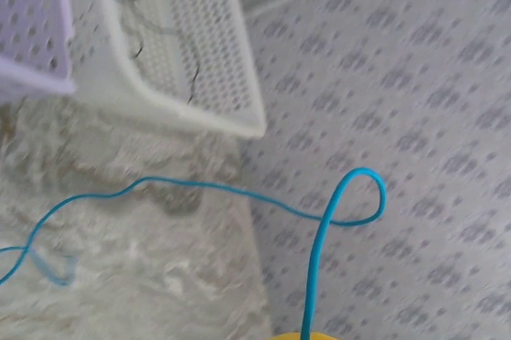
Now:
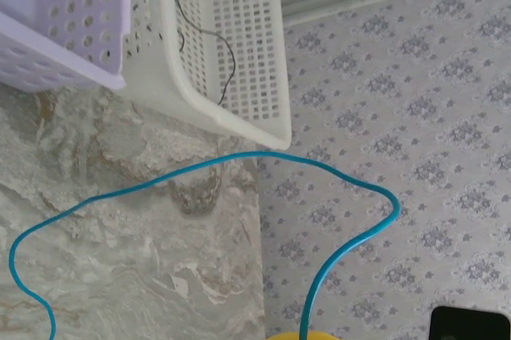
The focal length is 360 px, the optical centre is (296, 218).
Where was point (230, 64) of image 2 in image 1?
[195, 60]
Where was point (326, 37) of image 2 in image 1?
[292, 22]
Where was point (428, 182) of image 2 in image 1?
[412, 151]
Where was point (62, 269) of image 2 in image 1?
[47, 279]
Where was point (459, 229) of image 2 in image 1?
[448, 194]
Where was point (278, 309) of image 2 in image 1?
[281, 298]
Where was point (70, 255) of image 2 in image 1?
[53, 265]
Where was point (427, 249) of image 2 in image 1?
[419, 218]
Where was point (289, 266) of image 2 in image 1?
[286, 254]
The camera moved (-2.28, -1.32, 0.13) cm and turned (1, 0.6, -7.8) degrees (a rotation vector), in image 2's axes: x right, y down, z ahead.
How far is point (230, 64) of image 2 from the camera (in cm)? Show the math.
Same point in image 1: (195, 60)
Lens distortion: small
Without the rotation = (195, 60) rotated by (-1, -0.6, 7.8) degrees = (214, 55)
Shift in x = 214 - 230 = -16 px
Pixels from centre = 214 - 296 = -82 px
Depth = (focal length · move right - pixels from centre · move ahead) / shift = (360 · (-2.28) - (-82) · 0.13) / (-16) = (-820.8 - (-10.66)) / (-16) = -810.14 / (-16) = 50.6 cm
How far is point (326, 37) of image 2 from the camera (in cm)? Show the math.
Same point in image 1: (292, 22)
Lens distortion: small
Without the rotation = (292, 22) rotated by (-1, -0.6, 7.8) degrees = (314, 31)
Shift in x = 314 - 326 = -12 px
Pixels from centre = 314 - 296 = 18 px
Depth = (focal length · move right - pixels from centre · move ahead) / shift = (360 · (-2.28) - 18 · 0.13) / (-12) = (-820.8 - 2.34) / (-12) = -823.14 / (-12) = 68.6 cm
